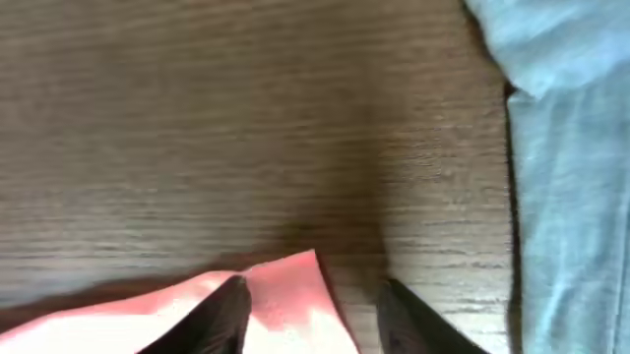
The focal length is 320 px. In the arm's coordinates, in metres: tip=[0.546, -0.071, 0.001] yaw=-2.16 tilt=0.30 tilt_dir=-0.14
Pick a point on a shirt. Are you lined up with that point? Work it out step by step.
Shirt: pixel (294, 280)
Where the gripper would land: (313, 284)
Offset right in the image ≈ -0.006 m
Offset up in the image ≈ 0.001 m
Image right, in the arm's axes = (cos(yaw), sin(yaw)) = (cos(-2.16), sin(-2.16)) = (-0.556, -0.831)
Image up, in the arm's axes = (-sin(yaw), cos(yaw)) = (0.831, -0.556)
Move = offset right × image right + offset up × image up = -0.006 × (-0.556, -0.831) + 0.001 × (0.831, -0.556) = (0.004, 0.004) m
New position = tip + move = (0.546, -0.071) + (0.004, 0.004) = (0.550, -0.067) m
Distance to move = √(0.004² + 0.004²) = 0.006 m
Lined up (within 0.02 m)? 0.006 < 0.02, so yes
